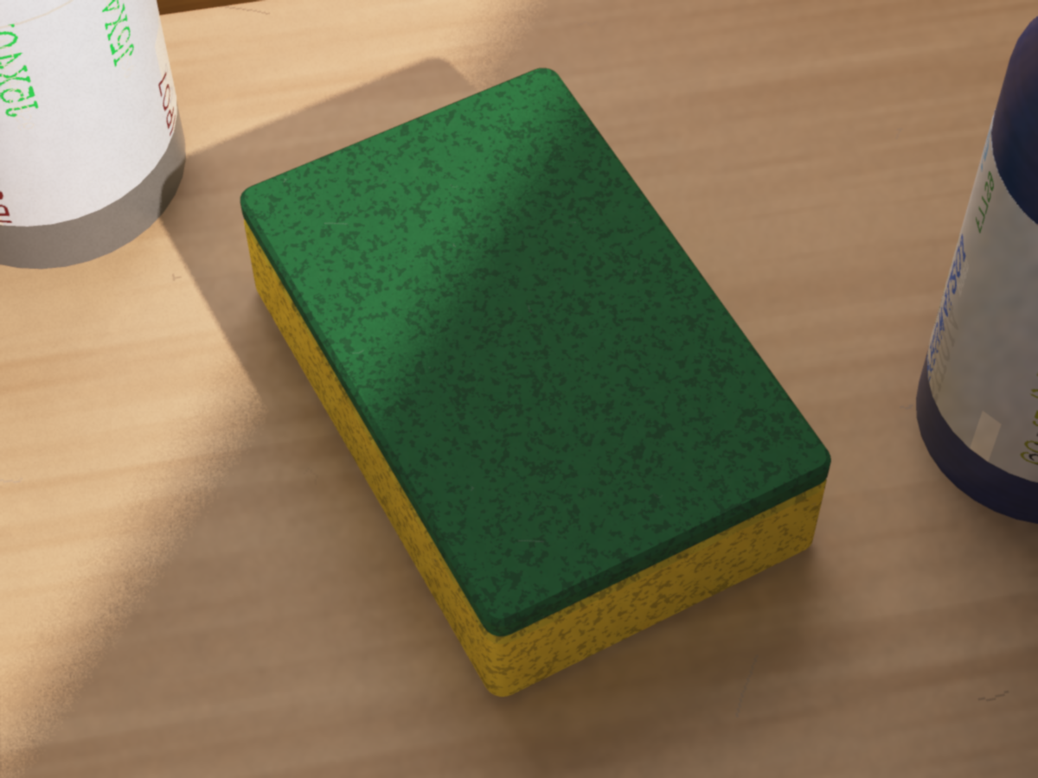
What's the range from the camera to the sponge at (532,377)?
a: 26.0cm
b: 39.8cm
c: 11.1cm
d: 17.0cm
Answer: b: 39.8cm
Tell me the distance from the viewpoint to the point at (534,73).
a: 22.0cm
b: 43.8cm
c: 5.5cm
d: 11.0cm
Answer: b: 43.8cm
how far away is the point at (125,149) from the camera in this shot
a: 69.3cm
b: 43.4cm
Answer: b: 43.4cm
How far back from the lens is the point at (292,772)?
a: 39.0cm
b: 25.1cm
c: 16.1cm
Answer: a: 39.0cm
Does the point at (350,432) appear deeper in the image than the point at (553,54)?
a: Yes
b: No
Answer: b: No
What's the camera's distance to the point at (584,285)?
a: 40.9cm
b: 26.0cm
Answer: a: 40.9cm
